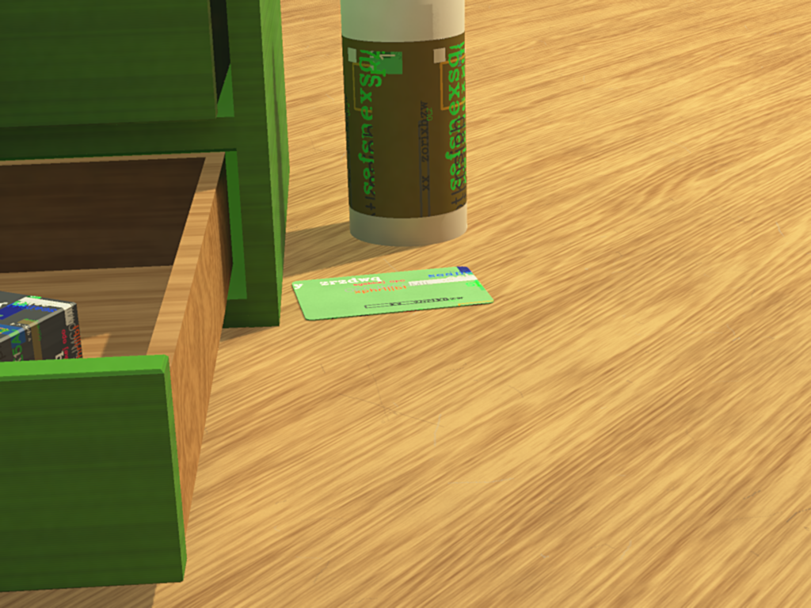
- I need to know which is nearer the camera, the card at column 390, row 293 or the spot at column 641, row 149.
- The card at column 390, row 293
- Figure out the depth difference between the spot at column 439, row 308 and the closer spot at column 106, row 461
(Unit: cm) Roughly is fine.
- 26cm
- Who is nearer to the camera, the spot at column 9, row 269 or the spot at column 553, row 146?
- The spot at column 9, row 269
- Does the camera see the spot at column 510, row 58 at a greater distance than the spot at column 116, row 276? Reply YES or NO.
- YES
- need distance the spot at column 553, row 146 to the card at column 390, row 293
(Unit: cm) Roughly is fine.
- 30cm
